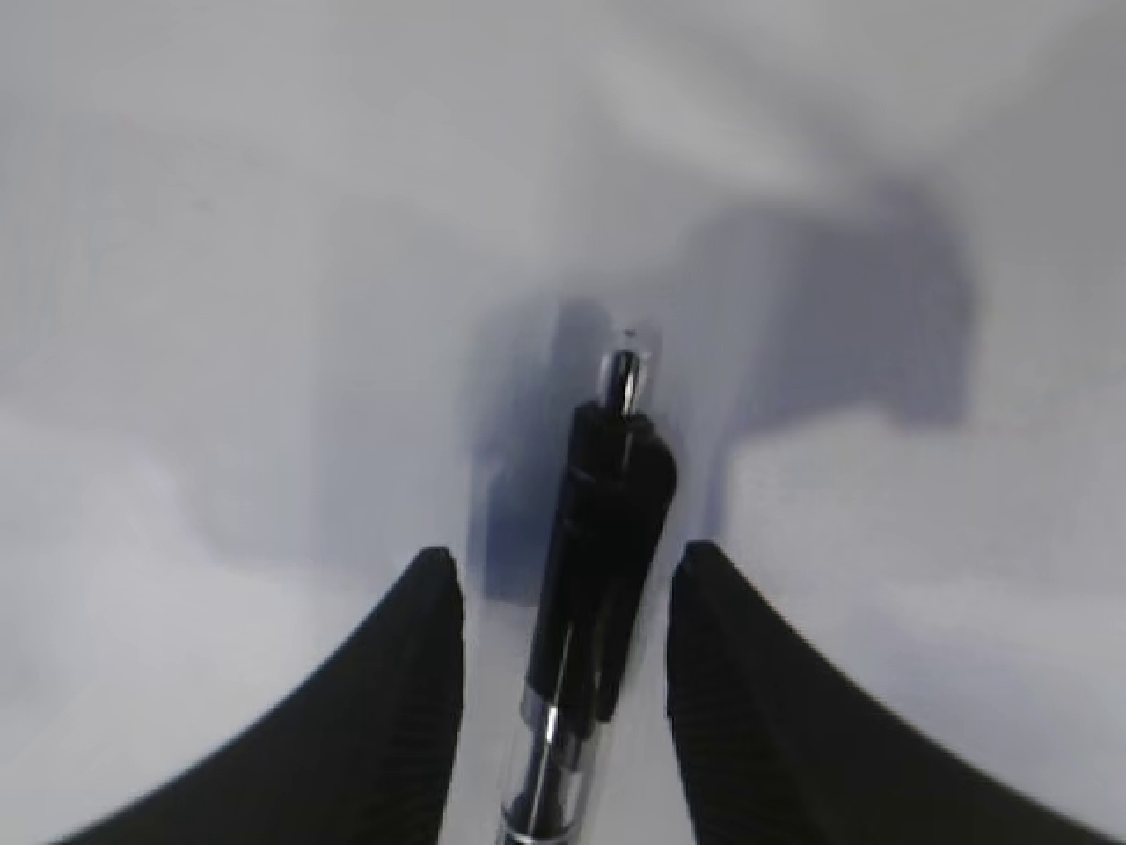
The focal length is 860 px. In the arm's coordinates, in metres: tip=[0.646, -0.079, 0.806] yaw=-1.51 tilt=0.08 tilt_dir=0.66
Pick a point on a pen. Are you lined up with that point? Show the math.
Pen: pixel (620, 474)
Spot straight below the gripper: (558, 561)
Gap right in the picture ≈ 0.009 m
Gap up in the picture ≈ 0.013 m
Picture right, in the arm's axes = (cos(yaw), sin(yaw)) = (cos(-1.51), sin(-1.51)) = (0.061, -0.998)
Picture up, in the arm's axes = (-sin(yaw), cos(yaw)) = (0.998, 0.061)
Move = gap right × picture right + gap up × picture up = 0.009 × (0.061, -0.998) + 0.013 × (0.998, 0.061) = (0.014, -0.008) m
New position = tip + move = (0.646, -0.079) + (0.014, -0.008) = (0.660, -0.087) m
Length of the move = √(0.014² + (-0.008)²) = 0.016 m
Lined up (within 0.02 m)? 0.016 < 0.02, so yes
